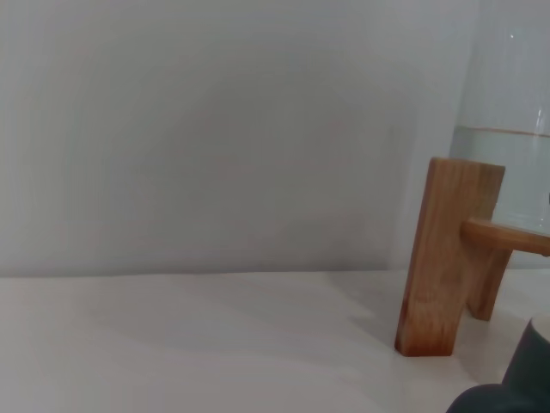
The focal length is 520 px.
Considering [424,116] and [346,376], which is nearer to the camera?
[346,376]

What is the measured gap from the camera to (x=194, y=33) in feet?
1.469

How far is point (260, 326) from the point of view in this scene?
391 mm

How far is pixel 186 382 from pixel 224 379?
0.023 metres

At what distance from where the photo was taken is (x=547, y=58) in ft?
1.209

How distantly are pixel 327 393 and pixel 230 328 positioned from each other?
3.83 inches

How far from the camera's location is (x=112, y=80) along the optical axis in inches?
16.89

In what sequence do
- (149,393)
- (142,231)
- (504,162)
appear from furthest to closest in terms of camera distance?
(142,231), (504,162), (149,393)

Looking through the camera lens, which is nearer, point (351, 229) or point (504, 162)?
point (504, 162)

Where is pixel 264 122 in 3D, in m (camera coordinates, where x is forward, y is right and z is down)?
(0.496, -0.005, -0.082)

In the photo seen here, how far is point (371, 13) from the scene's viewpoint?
1.697 feet

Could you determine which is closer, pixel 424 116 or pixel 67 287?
pixel 67 287

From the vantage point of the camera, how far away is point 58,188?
43.2 cm

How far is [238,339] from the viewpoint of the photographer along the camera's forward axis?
1.192 feet

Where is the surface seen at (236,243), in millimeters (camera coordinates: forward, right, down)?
(516, -32, 35)

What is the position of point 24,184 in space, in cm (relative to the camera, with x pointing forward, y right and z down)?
(42.0, -19.4, -1.9)

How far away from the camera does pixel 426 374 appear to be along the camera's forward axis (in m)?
0.350

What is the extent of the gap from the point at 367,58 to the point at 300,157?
0.121 m

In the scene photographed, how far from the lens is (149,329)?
0.359 meters

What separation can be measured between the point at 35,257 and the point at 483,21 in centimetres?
39.8

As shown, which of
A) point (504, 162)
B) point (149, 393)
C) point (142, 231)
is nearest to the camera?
point (149, 393)

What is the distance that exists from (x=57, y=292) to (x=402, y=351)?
0.259 meters

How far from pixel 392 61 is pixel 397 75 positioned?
0.016 m
